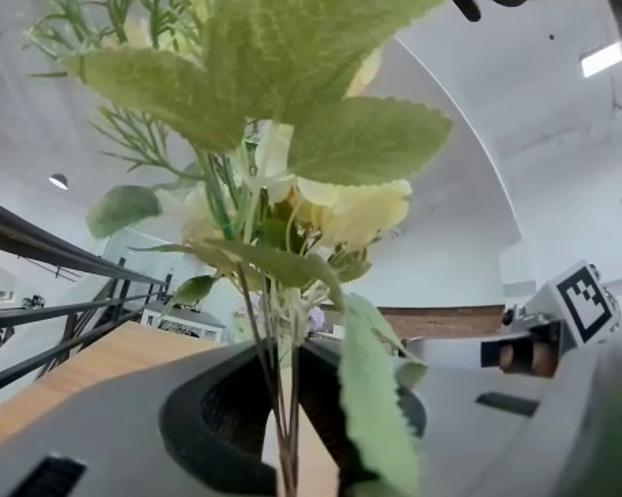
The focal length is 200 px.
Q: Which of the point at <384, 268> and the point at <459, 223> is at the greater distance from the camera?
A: the point at <384, 268>
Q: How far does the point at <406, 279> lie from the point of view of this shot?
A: 359 cm
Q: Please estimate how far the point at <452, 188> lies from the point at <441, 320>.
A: 208 cm
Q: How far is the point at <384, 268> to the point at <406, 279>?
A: 54 cm
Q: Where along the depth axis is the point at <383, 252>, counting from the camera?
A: 418 cm
